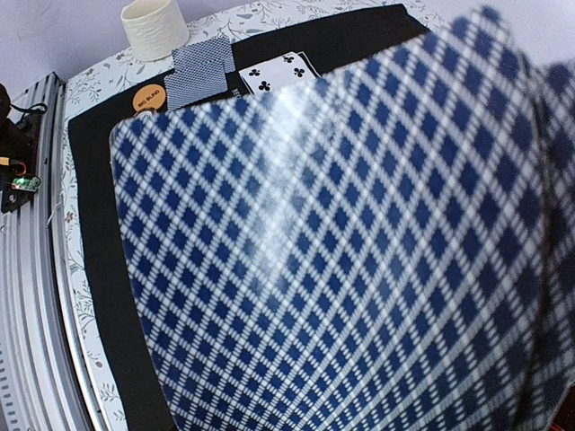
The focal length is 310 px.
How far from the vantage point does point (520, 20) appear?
31.7cm

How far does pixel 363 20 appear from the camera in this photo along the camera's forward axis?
16.85 inches

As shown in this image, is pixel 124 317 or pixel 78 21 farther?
pixel 78 21

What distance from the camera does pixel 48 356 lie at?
0.785ft

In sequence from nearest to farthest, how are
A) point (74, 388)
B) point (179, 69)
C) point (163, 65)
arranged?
point (74, 388) → point (179, 69) → point (163, 65)

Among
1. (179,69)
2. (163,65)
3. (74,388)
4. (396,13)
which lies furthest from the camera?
(396,13)

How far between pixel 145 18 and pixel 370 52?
13.14 inches

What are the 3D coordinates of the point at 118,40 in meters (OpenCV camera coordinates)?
(-0.337, -0.341, 0.472)

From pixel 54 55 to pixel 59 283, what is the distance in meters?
0.467

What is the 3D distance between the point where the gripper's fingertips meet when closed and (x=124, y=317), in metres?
0.236

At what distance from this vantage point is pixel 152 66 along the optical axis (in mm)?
415

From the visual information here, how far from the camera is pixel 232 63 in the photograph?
0.384 m

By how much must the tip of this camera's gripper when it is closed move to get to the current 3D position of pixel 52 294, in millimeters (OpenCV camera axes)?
(-277, 42, 181)

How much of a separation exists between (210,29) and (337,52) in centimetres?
22.7

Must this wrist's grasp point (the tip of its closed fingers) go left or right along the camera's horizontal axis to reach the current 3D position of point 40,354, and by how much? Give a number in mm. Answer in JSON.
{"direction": "left", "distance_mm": 281}

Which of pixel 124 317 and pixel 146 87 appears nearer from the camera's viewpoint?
pixel 124 317

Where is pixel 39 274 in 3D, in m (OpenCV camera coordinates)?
(-0.302, 0.073, 0.280)

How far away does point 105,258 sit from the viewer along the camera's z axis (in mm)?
284

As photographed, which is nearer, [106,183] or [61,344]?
[61,344]

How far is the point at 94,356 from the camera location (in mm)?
244

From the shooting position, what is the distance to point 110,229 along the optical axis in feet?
0.975

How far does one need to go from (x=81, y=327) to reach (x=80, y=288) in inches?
1.67

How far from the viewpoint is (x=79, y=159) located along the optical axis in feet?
1.109

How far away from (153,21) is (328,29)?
0.875ft

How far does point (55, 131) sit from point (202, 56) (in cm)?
26.8

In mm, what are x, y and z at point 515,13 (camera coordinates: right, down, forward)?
(357, -316, 319)

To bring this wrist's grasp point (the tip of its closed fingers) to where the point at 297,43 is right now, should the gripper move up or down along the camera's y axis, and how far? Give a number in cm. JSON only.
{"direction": "up", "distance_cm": 30.2}
